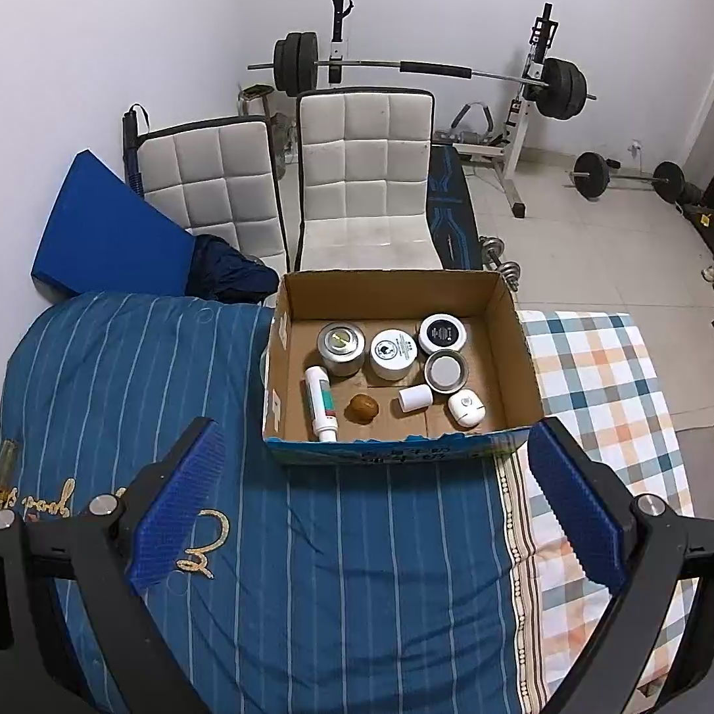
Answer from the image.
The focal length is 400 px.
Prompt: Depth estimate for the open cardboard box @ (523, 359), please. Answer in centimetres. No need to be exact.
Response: 51

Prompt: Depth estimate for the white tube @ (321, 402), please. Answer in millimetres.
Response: 526

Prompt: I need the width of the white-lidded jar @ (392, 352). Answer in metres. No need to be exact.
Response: 0.07

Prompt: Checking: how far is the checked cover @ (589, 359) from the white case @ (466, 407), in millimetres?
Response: 263

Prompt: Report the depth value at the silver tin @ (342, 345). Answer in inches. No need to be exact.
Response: 22

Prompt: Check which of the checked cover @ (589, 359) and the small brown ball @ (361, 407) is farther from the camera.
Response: checked cover

